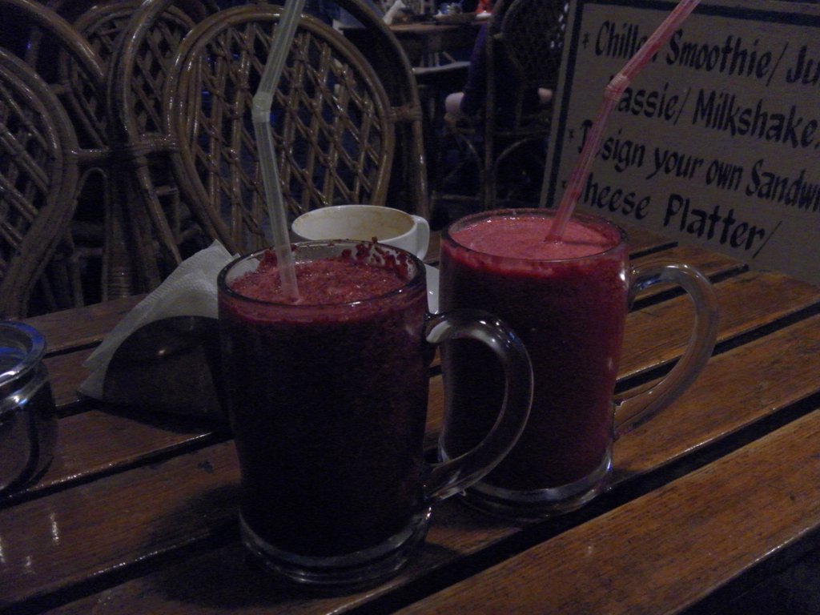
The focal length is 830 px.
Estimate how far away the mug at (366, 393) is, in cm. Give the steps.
Opposite edges: (362, 240), (362, 584)
Real size ≈ 14.5 cm
Apparent size = 584 − 240 = 344 px
Distance from the camera = focal length × real size ÷ apparent size = 830 × 14.5 ÷ 344 = 35.0 cm
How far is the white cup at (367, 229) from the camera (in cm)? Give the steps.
Opposite edges: (293, 221), (429, 243)
Real size ≈ 10.2 cm
Apparent size = √((429 − 293)² + (243 − 221)²) = 138 px
Distance from the camera = focal length × real size ÷ apparent size = 830 × 10.2 ÷ 138 = 61.3 cm
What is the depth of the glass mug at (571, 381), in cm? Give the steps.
Opposite edges: (546, 208), (546, 515)
Real size ≈ 14.6 cm
Apparent size = 515 − 208 = 307 px
Distance from the camera = focal length × real size ÷ apparent size = 830 × 14.6 ÷ 307 = 39.5 cm
